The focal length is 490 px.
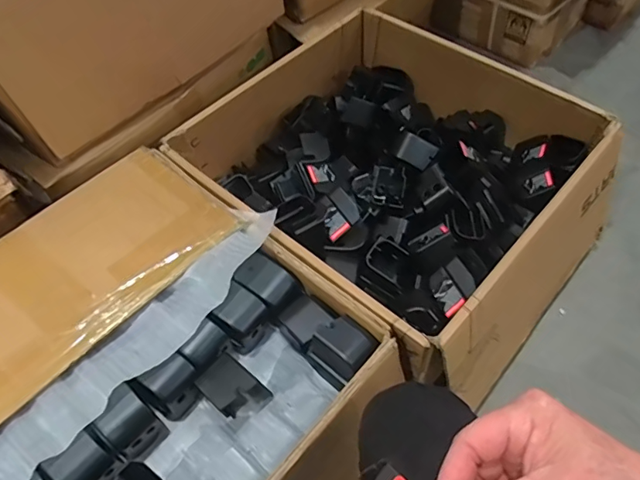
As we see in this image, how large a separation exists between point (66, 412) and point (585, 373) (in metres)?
0.813

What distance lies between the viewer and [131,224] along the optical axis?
733mm

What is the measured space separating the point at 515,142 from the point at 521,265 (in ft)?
1.288

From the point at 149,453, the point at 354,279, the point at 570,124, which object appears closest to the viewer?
the point at 149,453

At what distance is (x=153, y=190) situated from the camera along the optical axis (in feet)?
2.524

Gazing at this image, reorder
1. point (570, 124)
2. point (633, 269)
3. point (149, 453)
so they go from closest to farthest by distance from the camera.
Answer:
point (149, 453), point (570, 124), point (633, 269)

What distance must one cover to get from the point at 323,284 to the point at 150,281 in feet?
0.764

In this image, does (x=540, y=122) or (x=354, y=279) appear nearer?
(x=354, y=279)

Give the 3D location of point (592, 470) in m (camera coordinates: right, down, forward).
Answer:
(0.121, 0.102, 0.213)

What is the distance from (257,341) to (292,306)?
0.070 m

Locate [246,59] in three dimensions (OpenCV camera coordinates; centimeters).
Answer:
(-15.0, -37.1, 101.1)

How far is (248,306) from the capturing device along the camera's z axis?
658mm

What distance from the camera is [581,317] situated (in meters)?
0.908

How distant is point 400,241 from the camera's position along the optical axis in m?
0.805

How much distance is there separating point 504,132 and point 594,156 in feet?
0.840

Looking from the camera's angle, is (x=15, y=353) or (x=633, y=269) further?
(x=633, y=269)

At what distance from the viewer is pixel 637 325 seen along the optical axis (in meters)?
0.895

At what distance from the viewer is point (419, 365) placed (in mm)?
622

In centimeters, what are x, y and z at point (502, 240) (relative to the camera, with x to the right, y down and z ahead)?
(30.7, 0.1, 80.9)

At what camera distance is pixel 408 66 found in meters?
1.074

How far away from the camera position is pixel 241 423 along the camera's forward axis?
24.47 inches

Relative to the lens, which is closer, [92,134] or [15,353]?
[15,353]

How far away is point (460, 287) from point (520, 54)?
0.957m
